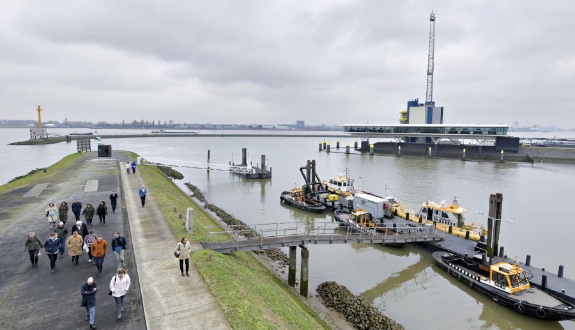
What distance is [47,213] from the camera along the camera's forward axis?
1884 cm

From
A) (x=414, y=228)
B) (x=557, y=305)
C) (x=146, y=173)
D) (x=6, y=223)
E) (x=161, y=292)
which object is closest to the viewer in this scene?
(x=161, y=292)

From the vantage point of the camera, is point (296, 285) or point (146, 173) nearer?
point (296, 285)

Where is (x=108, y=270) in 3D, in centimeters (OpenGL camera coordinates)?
(-805, -473, -1416)

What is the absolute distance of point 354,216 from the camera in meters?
30.6

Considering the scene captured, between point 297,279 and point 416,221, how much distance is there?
583 inches

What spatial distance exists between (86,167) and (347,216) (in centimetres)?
4070

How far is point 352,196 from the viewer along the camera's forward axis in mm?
37844

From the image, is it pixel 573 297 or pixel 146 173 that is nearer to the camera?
pixel 573 297

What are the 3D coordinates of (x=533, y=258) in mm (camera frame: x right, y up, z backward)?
(19985, -7569, -25594)

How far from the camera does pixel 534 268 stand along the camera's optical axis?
824 inches

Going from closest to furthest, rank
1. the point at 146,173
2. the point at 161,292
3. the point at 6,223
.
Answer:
the point at 161,292 → the point at 6,223 → the point at 146,173

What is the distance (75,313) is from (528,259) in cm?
2571

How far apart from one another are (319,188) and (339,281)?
24.5 meters

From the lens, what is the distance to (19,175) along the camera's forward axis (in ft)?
192

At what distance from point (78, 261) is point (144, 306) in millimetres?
5811

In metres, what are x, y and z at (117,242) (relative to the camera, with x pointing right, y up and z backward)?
(-7.27, -3.31, -13.52)

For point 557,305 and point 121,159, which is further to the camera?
point 121,159

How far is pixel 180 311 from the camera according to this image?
36.5 ft

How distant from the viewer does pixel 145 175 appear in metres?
41.7

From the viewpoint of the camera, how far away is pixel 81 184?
34438 mm

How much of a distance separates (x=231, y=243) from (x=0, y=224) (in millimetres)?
15729

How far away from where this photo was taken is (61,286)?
12.7 m
